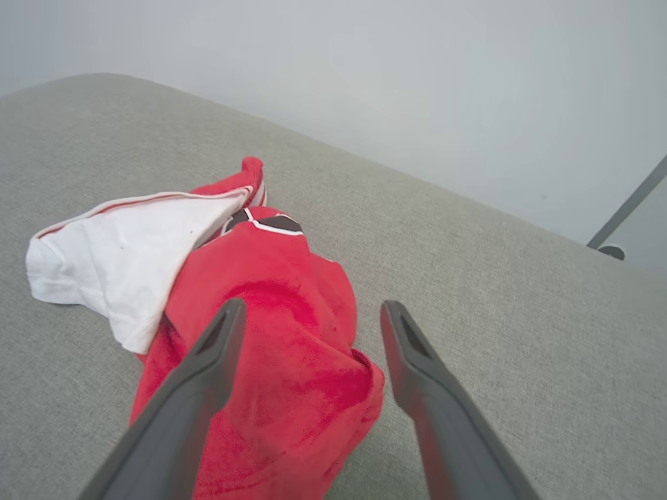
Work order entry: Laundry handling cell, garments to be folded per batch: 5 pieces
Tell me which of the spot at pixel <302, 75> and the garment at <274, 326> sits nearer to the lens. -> garment at <274, 326>
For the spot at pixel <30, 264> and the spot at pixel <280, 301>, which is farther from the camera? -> spot at pixel <30, 264>
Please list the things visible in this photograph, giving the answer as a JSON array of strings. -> ["red and white garment", "grey surface", "pale wall or panel", "two dark gripper fingers", "dark diagonal bar"]
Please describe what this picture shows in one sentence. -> A crumpled red and white garment lies on a grey surface in front of a pale background, with the two dark fingers of a gripper extending into view from the bottom.
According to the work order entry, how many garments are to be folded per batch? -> 5 pieces
